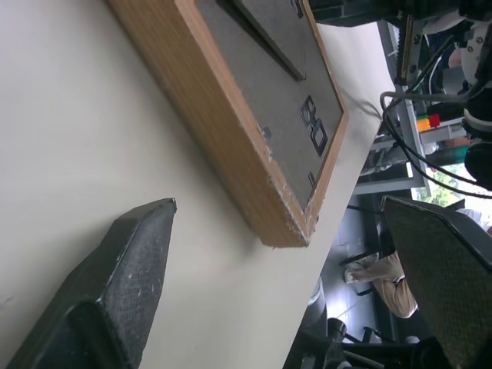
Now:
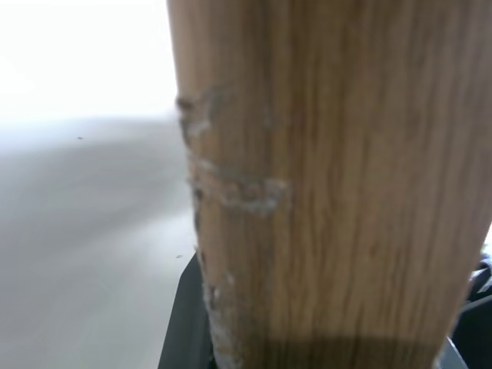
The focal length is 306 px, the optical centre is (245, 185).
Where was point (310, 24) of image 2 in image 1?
out of view
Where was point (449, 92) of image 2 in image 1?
out of view
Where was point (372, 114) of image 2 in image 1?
out of view
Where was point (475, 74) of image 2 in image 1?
out of view
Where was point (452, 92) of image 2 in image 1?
out of view
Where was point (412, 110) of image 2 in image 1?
out of view
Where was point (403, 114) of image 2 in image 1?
out of view
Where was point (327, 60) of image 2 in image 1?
out of view
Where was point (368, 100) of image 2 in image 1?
out of view
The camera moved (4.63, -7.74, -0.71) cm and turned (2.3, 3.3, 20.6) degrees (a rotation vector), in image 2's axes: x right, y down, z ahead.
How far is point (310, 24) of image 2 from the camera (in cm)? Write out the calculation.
Same point in image 1: out of view, so can't triangulate
Depth: about 3.5 cm
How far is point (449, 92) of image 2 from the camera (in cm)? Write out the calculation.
Same point in image 1: out of view, so can't triangulate
Depth: about 3.7 cm
